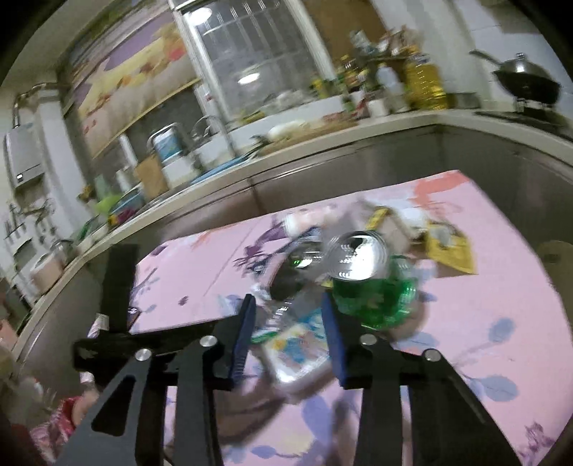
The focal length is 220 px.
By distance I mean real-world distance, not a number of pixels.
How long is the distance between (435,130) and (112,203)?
1.72 m

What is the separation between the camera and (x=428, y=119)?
0.59m

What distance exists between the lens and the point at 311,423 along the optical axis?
15.6cm

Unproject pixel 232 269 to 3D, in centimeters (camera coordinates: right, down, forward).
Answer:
(-10.7, 4.9, 42.1)

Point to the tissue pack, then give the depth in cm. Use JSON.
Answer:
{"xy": [297, 351], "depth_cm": 19.5}

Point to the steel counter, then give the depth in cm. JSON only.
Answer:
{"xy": [322, 169], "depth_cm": 70.5}

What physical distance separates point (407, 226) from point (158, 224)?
34.20 inches

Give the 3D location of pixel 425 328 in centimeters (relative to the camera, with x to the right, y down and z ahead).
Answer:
(14.5, 8.9, 18.5)

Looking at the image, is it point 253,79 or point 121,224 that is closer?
point 121,224

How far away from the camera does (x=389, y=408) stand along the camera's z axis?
4.6 cm

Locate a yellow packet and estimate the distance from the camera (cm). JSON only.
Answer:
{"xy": [451, 247], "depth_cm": 23.7}

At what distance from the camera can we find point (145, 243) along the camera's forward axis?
82.6 centimetres

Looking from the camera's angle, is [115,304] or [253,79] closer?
[115,304]

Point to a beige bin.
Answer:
[559, 258]

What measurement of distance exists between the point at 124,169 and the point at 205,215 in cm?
99.1

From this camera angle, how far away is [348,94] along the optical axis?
0.96 meters

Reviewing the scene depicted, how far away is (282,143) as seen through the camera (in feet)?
2.39

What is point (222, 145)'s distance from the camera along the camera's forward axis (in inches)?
42.85

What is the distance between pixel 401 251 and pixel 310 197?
529 mm

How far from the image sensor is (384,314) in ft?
0.61

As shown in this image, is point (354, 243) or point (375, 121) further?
point (375, 121)

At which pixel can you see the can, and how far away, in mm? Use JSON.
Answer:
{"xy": [372, 290], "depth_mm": 181}
